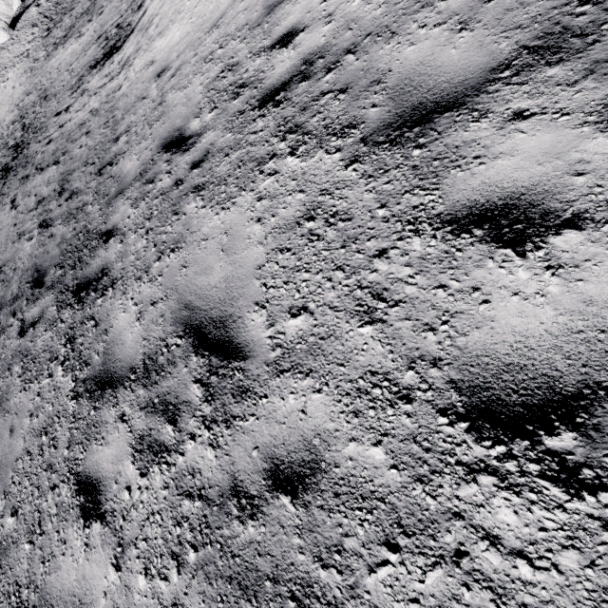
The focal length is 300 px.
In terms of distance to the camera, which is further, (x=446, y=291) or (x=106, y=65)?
(x=106, y=65)

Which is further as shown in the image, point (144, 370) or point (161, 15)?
point (161, 15)

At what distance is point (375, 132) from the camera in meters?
2.53

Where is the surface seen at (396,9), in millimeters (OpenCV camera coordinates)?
(901, -2860, 2957)

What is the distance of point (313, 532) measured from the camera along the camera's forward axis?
5.74 ft

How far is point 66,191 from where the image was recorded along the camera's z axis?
323 inches

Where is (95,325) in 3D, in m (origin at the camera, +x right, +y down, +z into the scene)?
(-2.83, 0.29, 4.12)

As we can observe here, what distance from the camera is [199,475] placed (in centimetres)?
232

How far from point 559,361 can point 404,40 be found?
9.63ft

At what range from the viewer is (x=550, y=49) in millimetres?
1954

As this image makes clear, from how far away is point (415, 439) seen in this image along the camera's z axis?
5.38 ft

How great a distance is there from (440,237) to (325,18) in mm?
3548

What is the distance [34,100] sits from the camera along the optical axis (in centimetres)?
2495

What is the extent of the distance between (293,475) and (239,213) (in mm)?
2469

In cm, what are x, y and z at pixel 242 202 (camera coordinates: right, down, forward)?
(-65, -107, 322)

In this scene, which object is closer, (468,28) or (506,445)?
(506,445)

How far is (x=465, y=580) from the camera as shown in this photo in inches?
53.2

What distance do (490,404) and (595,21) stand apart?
2.41 m

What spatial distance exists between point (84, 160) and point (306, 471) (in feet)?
34.7

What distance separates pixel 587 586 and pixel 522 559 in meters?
0.20

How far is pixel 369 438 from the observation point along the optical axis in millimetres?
1769

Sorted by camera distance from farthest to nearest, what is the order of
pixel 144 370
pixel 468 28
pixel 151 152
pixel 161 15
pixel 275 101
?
1. pixel 161 15
2. pixel 151 152
3. pixel 275 101
4. pixel 144 370
5. pixel 468 28

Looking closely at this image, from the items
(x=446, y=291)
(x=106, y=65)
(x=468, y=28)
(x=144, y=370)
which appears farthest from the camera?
(x=106, y=65)
